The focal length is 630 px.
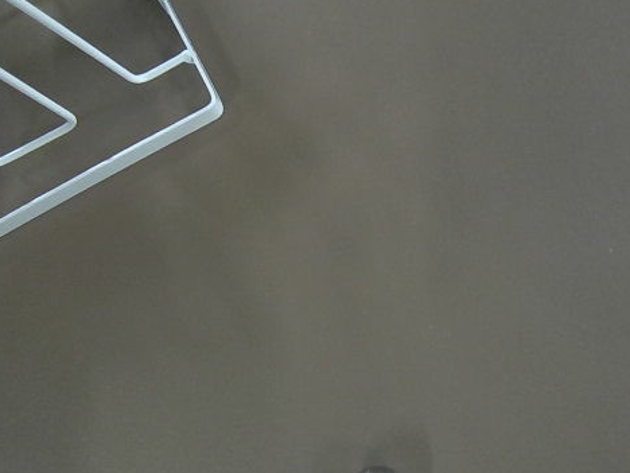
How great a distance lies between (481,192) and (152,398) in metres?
0.163

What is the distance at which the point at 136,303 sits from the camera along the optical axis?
0.271 m

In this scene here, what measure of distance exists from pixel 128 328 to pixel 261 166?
89 millimetres

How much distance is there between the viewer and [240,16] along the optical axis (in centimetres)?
28.0

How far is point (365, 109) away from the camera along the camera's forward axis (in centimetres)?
27.0

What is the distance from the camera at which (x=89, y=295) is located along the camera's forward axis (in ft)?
0.896

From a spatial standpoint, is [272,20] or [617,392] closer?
[617,392]

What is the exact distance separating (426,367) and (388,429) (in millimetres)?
29

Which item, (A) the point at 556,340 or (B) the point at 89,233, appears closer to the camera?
(A) the point at 556,340

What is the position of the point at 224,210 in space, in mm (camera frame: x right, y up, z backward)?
(-39, 11, -271)

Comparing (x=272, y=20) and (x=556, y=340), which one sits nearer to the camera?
(x=556, y=340)

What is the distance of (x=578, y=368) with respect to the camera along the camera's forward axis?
0.252 m

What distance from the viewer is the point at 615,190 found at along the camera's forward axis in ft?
0.843

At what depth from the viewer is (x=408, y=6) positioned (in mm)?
273

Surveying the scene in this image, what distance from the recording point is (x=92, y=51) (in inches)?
11.06

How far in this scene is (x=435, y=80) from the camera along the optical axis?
269 millimetres

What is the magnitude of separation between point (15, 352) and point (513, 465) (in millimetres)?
213

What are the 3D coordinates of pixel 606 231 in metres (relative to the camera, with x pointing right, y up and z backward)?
(0.120, 0.002, -0.256)

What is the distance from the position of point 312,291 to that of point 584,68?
5.93 inches

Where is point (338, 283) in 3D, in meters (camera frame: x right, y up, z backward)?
(0.010, -0.020, -0.264)

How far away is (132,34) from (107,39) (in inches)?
0.47
